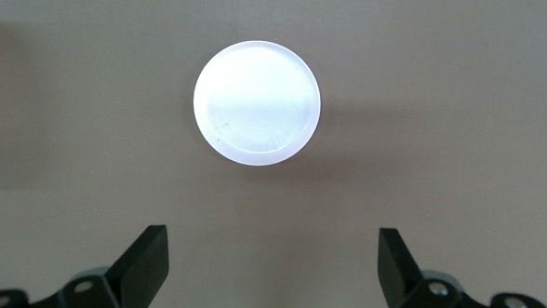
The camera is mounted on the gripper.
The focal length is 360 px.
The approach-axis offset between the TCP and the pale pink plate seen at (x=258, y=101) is 37.4 centimeters.
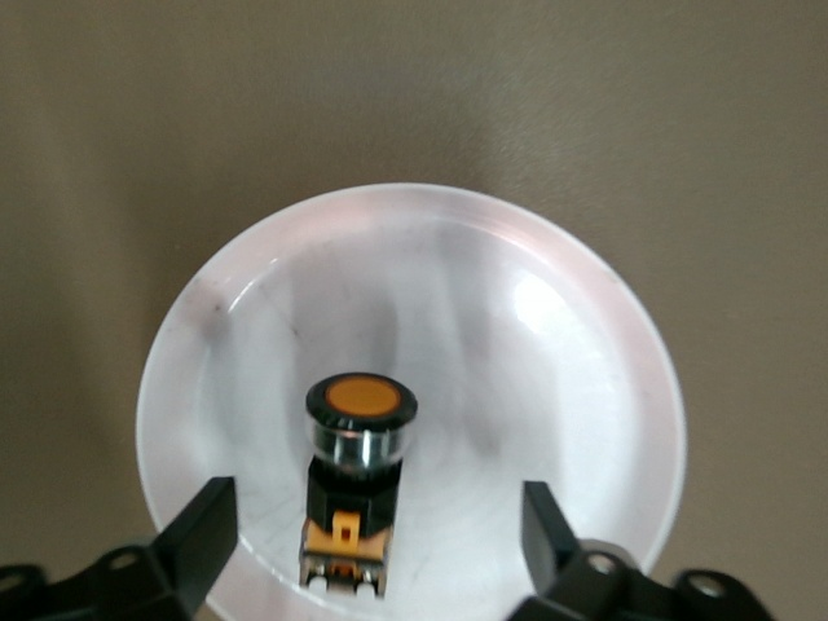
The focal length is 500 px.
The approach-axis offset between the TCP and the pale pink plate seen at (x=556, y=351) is 0.8 centimeters.
